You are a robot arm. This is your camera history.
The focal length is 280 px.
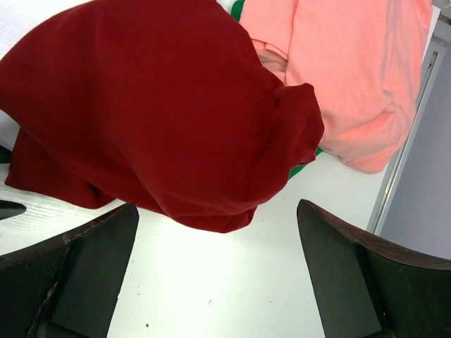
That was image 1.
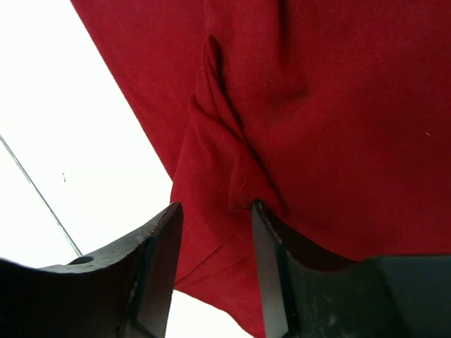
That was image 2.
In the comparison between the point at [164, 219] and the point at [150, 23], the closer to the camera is the point at [164, 219].
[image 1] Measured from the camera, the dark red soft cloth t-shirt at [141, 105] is 23.8 cm away.
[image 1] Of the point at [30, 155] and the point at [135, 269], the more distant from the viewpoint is the point at [135, 269].
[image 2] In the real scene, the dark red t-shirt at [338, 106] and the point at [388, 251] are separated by 7.5 cm, point to point.
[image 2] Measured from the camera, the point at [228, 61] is 13.2 cm away.
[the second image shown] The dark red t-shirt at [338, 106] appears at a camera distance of 11.5 cm.
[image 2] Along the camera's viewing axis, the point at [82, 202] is 27.8 cm out.
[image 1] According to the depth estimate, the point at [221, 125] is 22.9 cm from the camera.
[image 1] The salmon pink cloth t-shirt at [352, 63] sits 27.4 cm from the camera.
